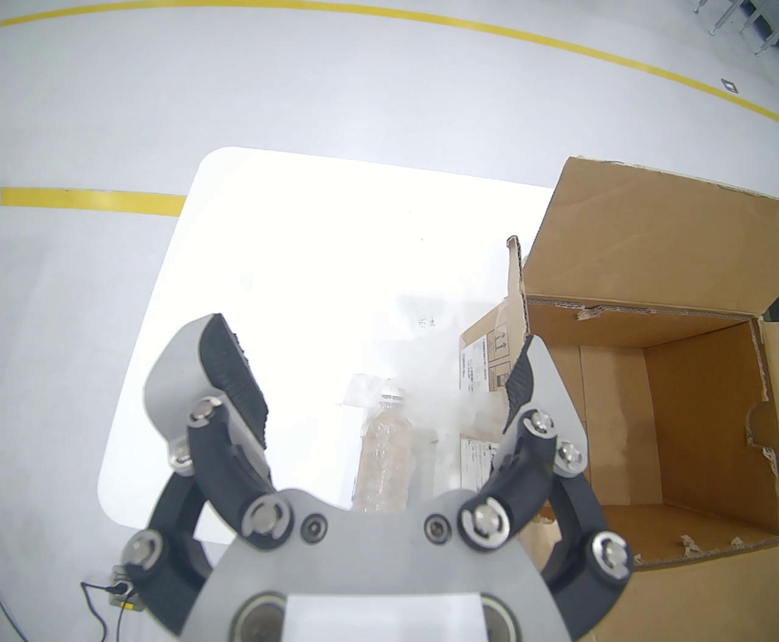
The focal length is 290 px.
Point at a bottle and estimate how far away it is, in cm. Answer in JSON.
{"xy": [382, 480], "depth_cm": 37.2}
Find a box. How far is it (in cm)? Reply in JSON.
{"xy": [647, 284], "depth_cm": 25.1}
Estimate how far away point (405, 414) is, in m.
0.396
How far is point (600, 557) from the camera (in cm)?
6.3
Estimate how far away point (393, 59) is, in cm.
143.5
